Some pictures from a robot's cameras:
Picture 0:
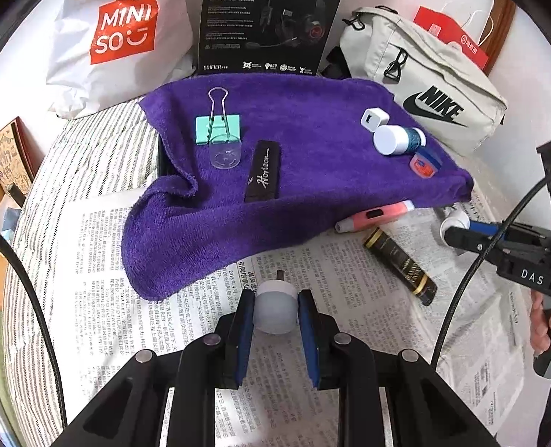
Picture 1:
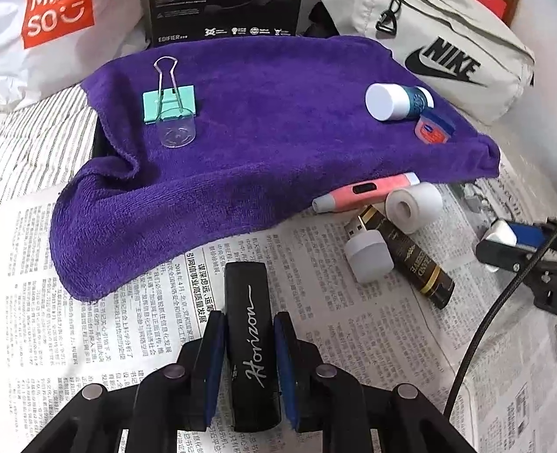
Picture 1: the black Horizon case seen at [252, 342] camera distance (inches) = 4.2
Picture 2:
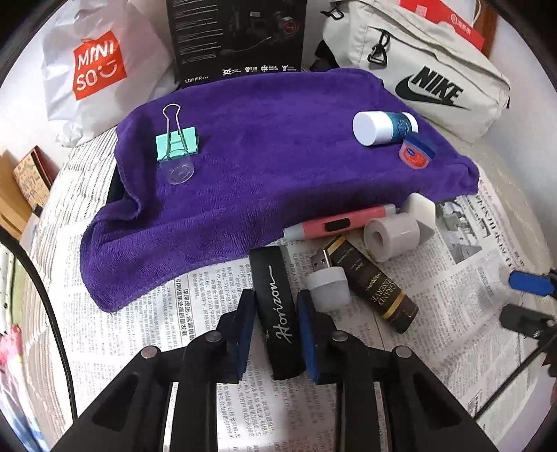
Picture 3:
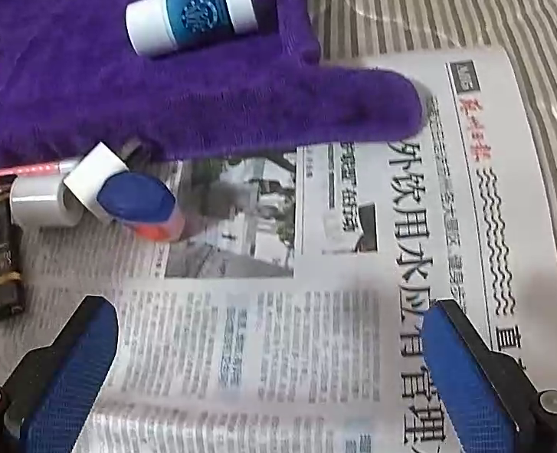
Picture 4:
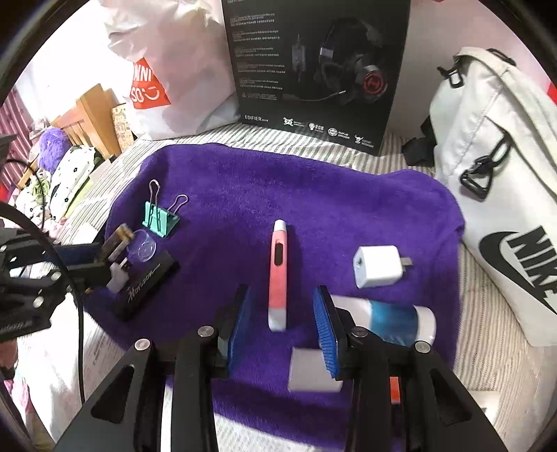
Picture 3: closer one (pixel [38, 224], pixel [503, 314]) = pixel [503, 314]
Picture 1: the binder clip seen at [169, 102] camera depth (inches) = 7.3
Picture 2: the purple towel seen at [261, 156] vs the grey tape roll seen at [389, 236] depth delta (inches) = 2.4
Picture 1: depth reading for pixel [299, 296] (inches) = 5.3
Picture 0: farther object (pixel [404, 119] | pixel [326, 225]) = pixel [404, 119]
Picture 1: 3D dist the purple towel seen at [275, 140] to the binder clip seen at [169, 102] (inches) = 3.5
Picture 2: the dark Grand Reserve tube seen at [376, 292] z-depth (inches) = 4.7
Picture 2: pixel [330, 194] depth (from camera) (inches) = 4.8
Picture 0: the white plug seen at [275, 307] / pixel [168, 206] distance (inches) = 3.2
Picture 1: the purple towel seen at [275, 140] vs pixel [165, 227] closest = pixel [165, 227]
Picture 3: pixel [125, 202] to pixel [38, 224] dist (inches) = 2.6
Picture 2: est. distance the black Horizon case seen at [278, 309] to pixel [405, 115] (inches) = 9.3
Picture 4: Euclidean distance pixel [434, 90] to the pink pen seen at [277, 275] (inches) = 12.3
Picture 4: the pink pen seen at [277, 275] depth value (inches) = 6.0
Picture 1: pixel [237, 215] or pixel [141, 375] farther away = pixel [237, 215]
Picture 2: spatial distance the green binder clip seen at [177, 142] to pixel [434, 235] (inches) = 9.9
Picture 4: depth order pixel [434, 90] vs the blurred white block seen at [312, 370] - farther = pixel [434, 90]
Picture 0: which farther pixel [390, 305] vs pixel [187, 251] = pixel [390, 305]
